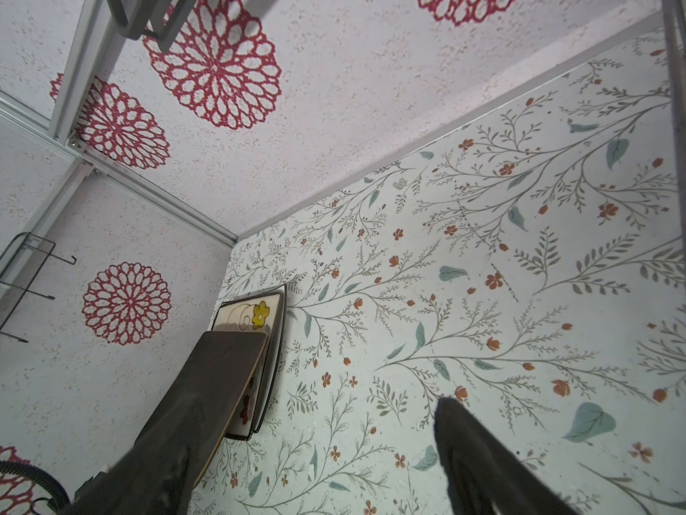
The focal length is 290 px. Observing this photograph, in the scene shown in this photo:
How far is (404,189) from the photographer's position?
1.472 feet

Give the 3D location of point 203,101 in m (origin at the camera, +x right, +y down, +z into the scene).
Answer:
(-0.244, -0.255, 0.478)

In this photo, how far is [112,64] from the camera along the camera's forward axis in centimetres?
43.2

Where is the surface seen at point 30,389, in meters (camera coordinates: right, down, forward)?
(-0.539, 0.213, 0.457)

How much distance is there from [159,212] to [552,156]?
782 mm

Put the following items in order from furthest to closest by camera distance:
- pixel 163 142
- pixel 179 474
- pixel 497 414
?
pixel 163 142 > pixel 497 414 > pixel 179 474

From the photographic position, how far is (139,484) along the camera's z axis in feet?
0.20

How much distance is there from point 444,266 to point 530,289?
0.09m

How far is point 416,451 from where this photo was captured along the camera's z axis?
0.29 metres

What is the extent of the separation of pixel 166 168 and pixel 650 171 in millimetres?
758

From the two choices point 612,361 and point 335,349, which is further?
point 335,349

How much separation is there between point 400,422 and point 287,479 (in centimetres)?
17.4

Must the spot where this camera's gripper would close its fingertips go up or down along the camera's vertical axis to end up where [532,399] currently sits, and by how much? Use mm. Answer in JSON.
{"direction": "down", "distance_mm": 61}

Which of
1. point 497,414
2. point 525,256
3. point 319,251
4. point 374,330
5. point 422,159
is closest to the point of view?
point 497,414

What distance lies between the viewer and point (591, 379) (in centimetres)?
23.8

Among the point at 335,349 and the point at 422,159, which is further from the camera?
the point at 422,159

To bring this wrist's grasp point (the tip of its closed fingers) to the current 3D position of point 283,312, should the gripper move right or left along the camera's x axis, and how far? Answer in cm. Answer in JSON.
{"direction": "left", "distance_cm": 9.2}

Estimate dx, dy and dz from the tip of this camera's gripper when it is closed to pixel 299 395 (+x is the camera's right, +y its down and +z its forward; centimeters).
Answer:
(-5.5, 13.5, 31.3)

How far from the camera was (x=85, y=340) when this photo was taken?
1.739ft

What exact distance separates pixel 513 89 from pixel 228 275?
2.173 ft

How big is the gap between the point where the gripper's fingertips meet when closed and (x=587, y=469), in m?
0.24

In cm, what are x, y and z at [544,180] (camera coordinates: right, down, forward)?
(21.3, -7.8, 32.3)

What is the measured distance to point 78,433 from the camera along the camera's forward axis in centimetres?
49.5

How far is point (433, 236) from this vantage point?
382 mm

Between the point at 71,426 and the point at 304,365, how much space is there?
0.46 meters

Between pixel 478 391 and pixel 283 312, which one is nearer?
pixel 478 391

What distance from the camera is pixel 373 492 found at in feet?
0.97
